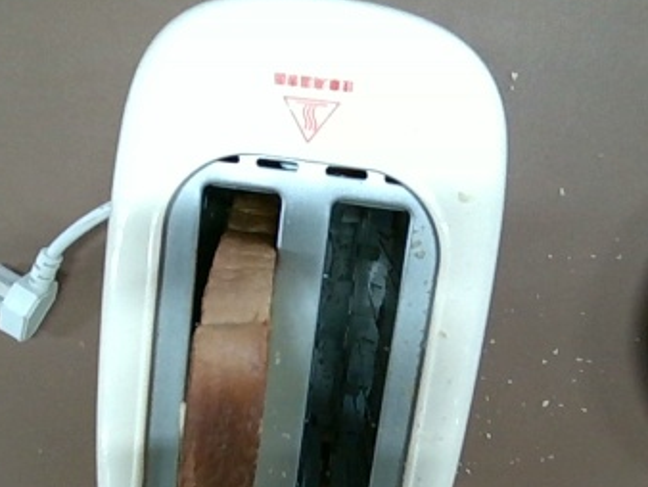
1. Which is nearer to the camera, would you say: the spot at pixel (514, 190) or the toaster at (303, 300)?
The toaster at (303, 300).
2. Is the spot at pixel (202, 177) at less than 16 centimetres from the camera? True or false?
False.
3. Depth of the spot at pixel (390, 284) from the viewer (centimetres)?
25.0 centimetres.
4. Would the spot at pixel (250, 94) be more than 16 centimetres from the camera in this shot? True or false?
True.
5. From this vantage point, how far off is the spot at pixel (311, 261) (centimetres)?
24.1 centimetres.
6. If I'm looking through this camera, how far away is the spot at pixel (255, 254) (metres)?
0.233 metres.
